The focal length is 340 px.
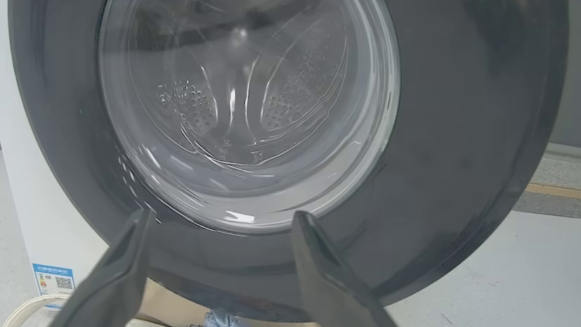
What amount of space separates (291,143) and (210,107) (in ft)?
0.40

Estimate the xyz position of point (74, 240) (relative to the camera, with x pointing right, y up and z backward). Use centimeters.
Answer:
(-34.0, -12.0, -49.0)

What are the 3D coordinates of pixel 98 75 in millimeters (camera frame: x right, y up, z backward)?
(-228, 107, -395)

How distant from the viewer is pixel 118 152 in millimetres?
427

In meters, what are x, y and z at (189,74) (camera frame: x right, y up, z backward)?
(-0.130, 0.115, -0.448)

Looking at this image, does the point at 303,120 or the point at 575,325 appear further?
the point at 575,325

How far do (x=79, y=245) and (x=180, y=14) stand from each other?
14.83 inches

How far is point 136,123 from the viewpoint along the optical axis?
443 millimetres

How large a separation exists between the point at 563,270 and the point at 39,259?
141.4 cm

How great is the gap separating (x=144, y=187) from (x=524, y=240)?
128.7cm

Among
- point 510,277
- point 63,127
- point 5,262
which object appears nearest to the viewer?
point 63,127

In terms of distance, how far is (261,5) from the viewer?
0.41m

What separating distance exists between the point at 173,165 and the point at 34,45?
21.4 centimetres

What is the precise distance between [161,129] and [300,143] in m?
0.19

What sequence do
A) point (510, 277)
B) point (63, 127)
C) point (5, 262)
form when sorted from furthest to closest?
1. point (510, 277)
2. point (5, 262)
3. point (63, 127)

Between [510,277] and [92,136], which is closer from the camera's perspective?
[92,136]

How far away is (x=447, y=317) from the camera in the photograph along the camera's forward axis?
0.83m

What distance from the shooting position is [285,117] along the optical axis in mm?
472

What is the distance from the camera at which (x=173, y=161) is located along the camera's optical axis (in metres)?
0.47

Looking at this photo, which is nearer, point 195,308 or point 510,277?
point 195,308

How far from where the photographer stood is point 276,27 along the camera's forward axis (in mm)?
426

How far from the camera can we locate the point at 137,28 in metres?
0.40

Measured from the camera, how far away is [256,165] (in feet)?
1.63
